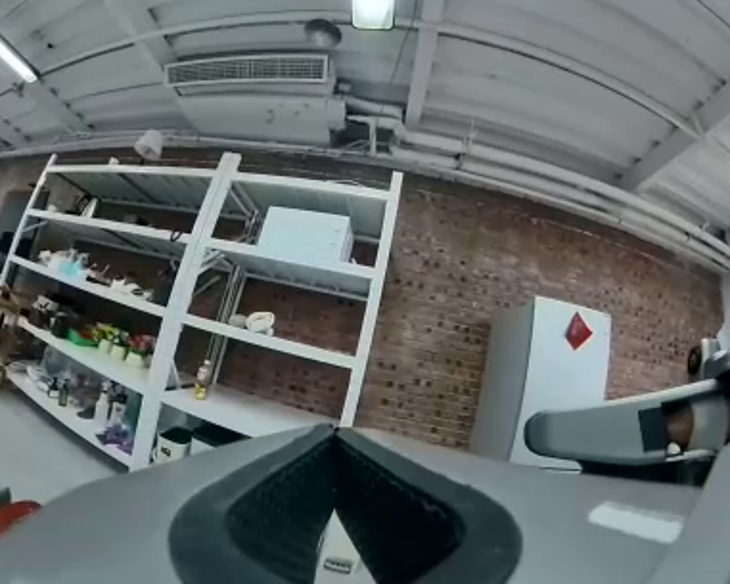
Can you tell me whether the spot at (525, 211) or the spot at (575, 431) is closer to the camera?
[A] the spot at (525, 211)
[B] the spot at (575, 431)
B
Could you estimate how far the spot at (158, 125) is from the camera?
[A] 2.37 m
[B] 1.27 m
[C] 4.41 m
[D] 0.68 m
A
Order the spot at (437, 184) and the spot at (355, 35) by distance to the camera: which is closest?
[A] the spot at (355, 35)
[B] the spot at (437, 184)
A
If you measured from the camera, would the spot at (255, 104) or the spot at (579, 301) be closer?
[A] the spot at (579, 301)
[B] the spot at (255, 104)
B
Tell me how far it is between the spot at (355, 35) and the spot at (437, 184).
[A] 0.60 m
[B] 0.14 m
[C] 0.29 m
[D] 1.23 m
D
